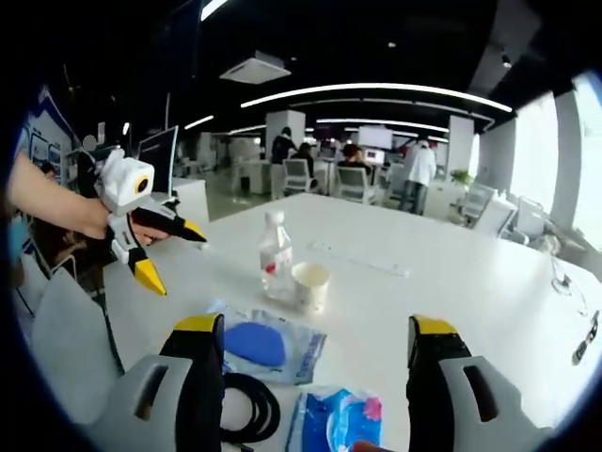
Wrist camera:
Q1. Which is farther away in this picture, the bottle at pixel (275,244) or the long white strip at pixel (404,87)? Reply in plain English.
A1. The long white strip, it's more distant.

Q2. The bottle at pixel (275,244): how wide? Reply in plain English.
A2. Roughly 0.06 m.

